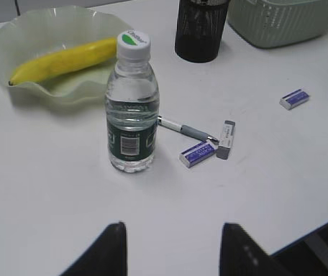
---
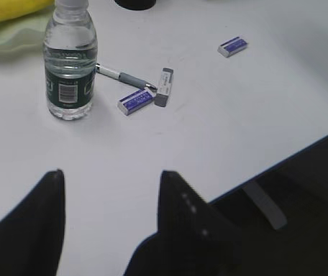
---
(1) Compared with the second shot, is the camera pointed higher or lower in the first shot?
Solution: higher
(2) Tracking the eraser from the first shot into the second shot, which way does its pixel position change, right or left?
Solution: left
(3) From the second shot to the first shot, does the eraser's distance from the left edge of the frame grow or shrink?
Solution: grow
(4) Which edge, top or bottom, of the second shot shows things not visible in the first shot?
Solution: bottom
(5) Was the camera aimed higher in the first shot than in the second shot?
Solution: yes
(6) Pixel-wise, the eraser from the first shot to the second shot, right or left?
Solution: left
